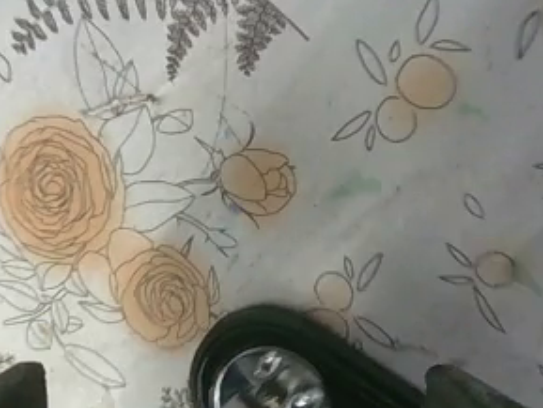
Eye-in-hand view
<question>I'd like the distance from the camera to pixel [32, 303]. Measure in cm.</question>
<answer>20.1</answer>
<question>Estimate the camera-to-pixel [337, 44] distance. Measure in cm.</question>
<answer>16.8</answer>
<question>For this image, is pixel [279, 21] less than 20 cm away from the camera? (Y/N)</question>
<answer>Y.</answer>
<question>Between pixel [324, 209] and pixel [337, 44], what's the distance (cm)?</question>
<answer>3.7</answer>
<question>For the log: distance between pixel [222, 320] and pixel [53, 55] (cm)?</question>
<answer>8.0</answer>
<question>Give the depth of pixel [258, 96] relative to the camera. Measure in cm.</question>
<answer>17.5</answer>
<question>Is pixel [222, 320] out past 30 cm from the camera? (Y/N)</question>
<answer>N.</answer>
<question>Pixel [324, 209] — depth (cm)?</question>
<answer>17.3</answer>
